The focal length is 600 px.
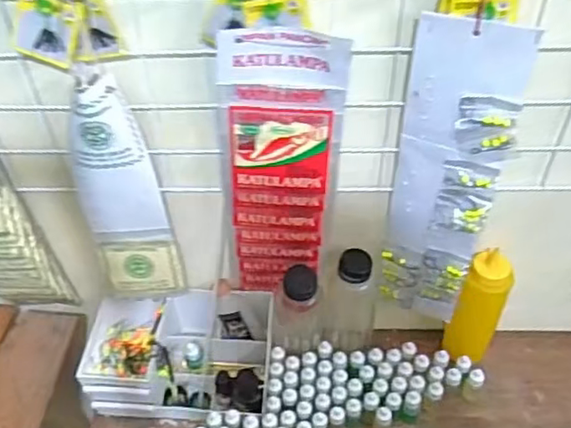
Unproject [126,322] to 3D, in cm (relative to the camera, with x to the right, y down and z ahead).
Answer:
(-21.0, 14.3, 78.1)

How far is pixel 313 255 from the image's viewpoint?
71.7cm

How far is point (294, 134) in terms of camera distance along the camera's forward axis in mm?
577

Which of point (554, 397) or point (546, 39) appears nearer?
point (546, 39)

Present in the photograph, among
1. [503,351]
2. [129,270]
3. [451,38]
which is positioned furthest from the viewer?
[503,351]

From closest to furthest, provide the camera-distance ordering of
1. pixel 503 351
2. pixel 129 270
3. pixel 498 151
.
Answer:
pixel 498 151, pixel 129 270, pixel 503 351

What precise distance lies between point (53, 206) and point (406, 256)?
17.52 inches

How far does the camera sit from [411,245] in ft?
2.279

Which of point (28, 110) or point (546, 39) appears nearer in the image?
point (546, 39)

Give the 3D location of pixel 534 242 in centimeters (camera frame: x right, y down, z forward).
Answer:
(31.3, 3.5, 75.9)

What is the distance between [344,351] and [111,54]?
48.1 cm

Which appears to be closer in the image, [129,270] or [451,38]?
[451,38]

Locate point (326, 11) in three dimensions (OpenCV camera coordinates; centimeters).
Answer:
(3.5, -17.5, 51.7)

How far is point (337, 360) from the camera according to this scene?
789 mm

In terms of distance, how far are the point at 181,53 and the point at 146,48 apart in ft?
0.106

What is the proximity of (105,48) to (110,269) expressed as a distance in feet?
0.984

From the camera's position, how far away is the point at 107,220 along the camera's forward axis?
681 millimetres

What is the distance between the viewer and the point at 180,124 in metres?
0.613

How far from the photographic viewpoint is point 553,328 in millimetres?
853

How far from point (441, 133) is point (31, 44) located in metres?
0.382

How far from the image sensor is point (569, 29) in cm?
52.7

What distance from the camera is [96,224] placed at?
0.684 metres

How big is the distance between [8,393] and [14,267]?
0.530ft
